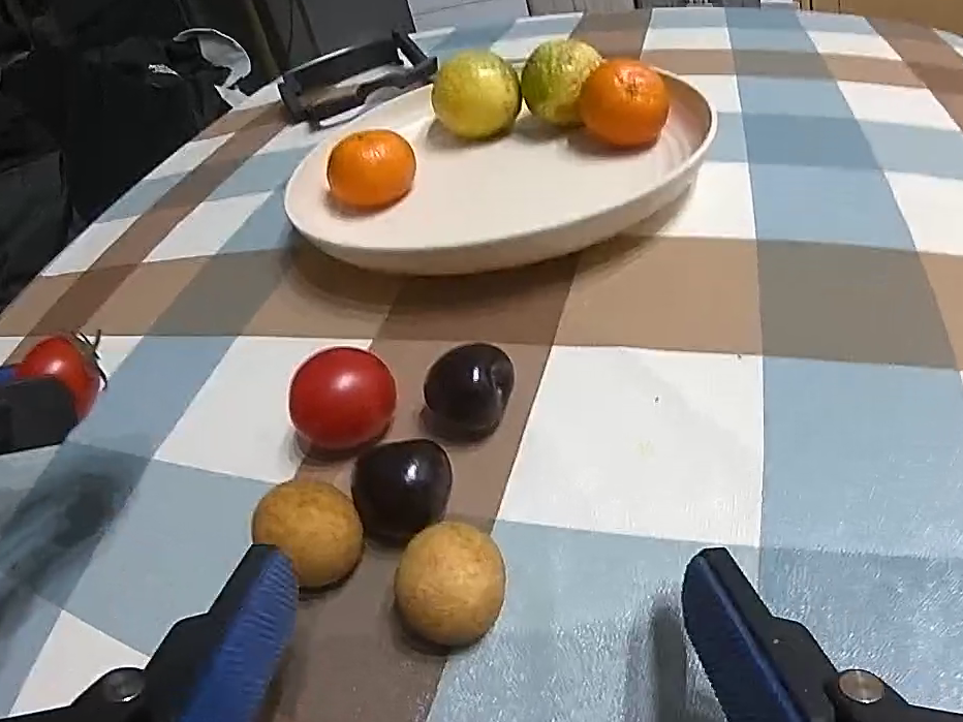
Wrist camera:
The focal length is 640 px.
The longans — how wide is it in reality?
0.024 meters.

What distance is the longans from the camera at?
0.126 meters.

